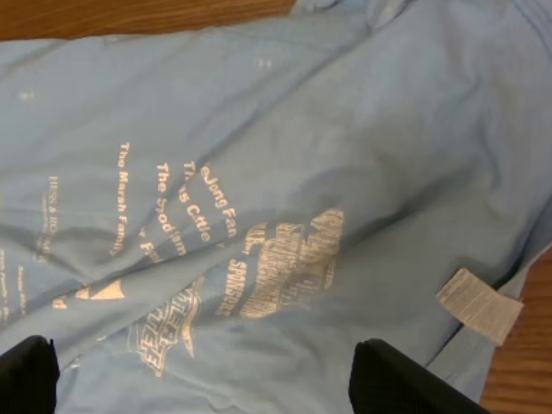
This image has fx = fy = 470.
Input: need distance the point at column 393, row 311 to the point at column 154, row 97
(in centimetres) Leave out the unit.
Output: 21.3
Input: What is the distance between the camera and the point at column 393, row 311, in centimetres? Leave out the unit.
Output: 30.8
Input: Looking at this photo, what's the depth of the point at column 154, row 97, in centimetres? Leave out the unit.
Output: 32.0
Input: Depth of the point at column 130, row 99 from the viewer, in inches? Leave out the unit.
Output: 12.7
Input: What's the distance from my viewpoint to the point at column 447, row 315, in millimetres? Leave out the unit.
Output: 301
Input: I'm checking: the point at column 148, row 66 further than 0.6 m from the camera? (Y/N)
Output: N
